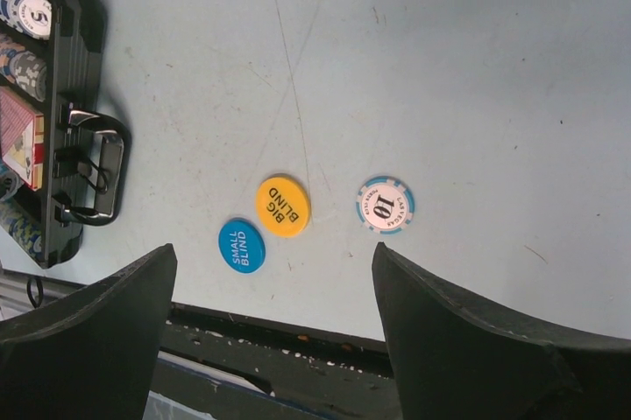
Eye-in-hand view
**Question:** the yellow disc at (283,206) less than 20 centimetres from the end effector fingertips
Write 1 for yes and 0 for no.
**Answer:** 1

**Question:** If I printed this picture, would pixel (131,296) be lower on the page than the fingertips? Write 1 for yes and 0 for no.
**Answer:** 1.

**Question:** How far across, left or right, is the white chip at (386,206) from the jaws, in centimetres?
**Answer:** Approximately 7.7 centimetres to the right.

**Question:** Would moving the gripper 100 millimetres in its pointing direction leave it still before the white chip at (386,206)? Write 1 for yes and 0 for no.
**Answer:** 0

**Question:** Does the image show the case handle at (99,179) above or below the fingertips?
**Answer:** In the image, the case handle at (99,179) is above the fingertips.

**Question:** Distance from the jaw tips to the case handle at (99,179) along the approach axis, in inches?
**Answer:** 7.8 inches.

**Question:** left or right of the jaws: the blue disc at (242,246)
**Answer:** Left.

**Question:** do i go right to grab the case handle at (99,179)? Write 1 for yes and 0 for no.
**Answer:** 0

